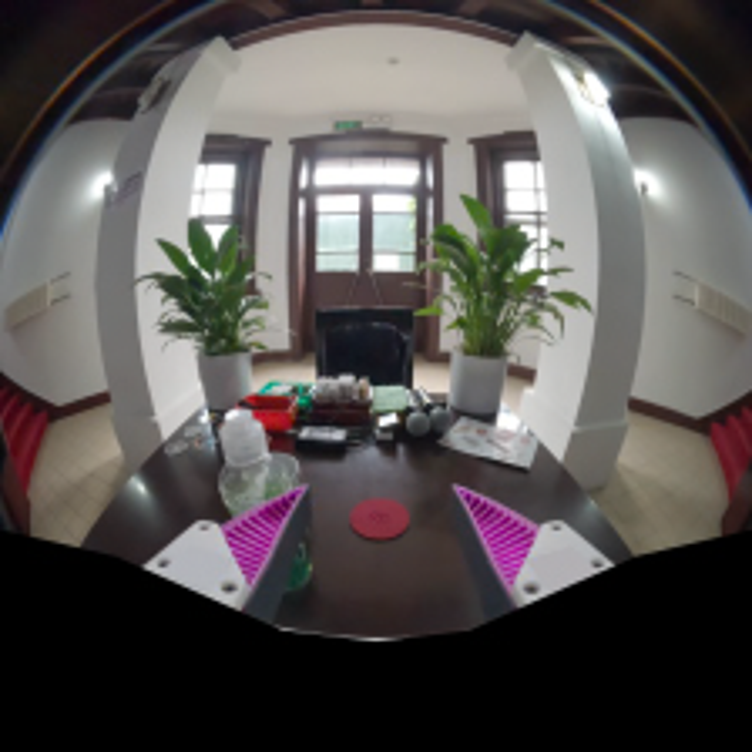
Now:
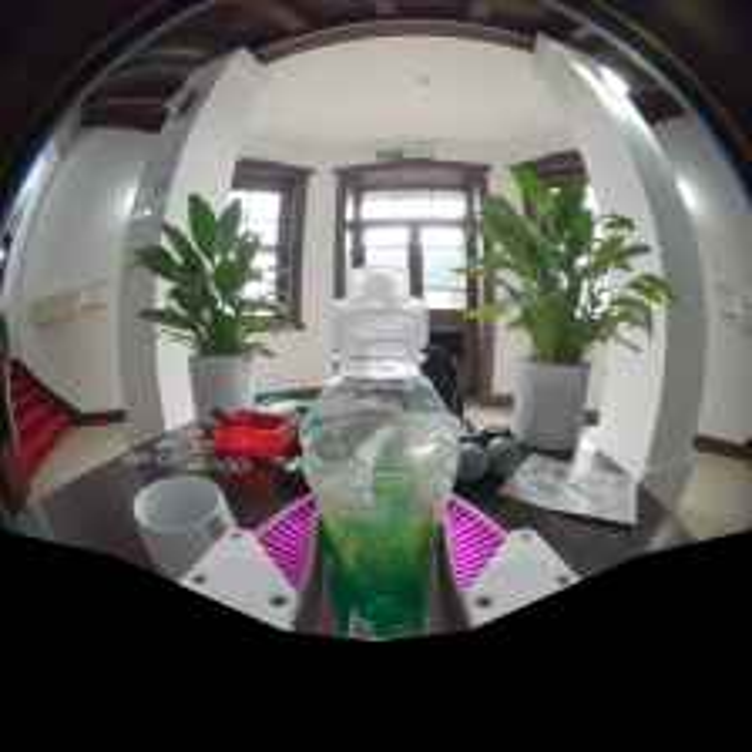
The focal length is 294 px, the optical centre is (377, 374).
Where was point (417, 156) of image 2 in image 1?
[374, 127]
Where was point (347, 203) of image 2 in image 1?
[301, 171]
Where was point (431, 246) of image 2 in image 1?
[382, 212]
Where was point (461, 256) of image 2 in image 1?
[411, 221]
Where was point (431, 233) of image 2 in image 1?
[383, 199]
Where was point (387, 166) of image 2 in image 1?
[344, 136]
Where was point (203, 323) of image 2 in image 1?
[206, 327]
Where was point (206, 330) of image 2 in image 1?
[209, 332]
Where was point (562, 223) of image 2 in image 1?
[495, 252]
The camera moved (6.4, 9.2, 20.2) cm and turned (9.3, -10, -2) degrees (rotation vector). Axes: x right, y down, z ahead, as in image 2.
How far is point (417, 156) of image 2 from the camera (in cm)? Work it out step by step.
Match in image 1: (374, 127)
Lens distortion: too large to triangulate
Estimated depth ≈ 274.6 cm
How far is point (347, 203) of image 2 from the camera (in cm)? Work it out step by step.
Match in image 1: (301, 171)
Lens distortion: too large to triangulate
Estimated depth ≈ 314.3 cm
